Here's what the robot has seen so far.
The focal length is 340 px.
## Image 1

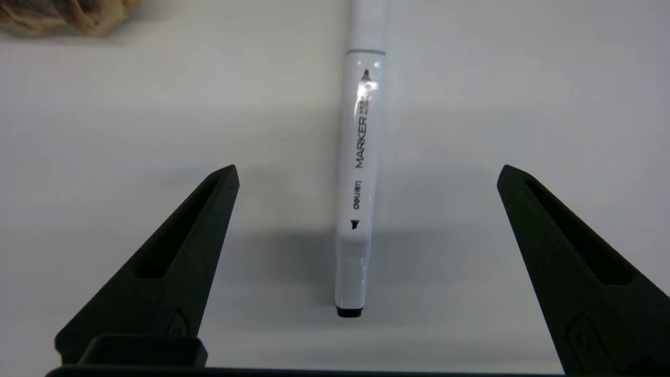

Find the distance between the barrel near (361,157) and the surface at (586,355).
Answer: 9.3 cm.
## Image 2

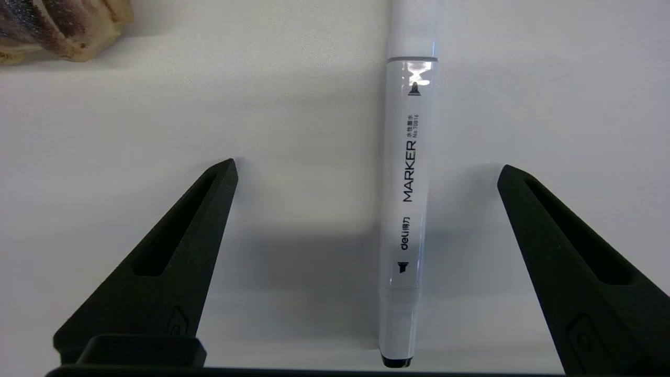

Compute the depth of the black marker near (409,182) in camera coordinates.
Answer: 11.4 cm.
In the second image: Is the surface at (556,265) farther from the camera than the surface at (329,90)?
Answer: No.
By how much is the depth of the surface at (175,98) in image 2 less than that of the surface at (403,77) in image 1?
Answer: 2.6 cm.
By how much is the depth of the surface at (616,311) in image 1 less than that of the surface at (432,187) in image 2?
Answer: 5.6 cm.
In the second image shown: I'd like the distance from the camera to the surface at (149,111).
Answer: 12.2 cm.
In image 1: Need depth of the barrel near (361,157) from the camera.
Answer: 13.9 cm.
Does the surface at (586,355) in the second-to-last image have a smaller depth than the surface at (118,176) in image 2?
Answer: Yes.
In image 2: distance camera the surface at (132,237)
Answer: 13.1 cm.
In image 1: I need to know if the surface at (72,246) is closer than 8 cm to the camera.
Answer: No.
